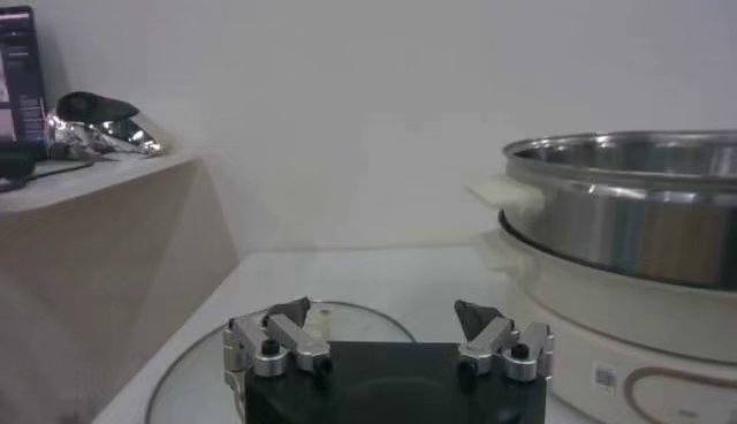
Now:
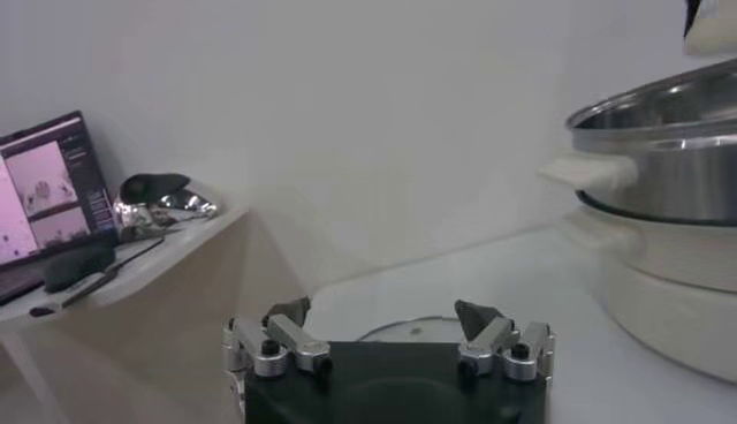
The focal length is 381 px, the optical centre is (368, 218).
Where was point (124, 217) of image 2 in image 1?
[58, 132]
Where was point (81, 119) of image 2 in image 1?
[30, 16]
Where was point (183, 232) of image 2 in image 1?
[118, 162]
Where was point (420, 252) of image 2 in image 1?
[357, 242]
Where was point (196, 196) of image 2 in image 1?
[142, 131]
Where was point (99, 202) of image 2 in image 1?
[33, 110]
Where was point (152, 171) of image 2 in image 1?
[99, 92]
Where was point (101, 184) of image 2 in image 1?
[40, 92]
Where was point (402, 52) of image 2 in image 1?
[384, 42]
